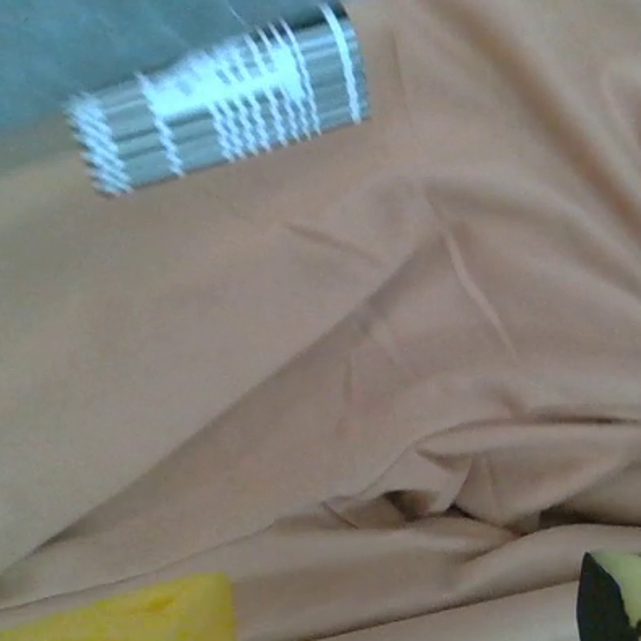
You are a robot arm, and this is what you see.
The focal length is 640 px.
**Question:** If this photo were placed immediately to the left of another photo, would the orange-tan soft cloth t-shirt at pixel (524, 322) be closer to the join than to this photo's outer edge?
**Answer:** Yes.

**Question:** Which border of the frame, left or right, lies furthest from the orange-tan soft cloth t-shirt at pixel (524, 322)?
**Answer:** Left.

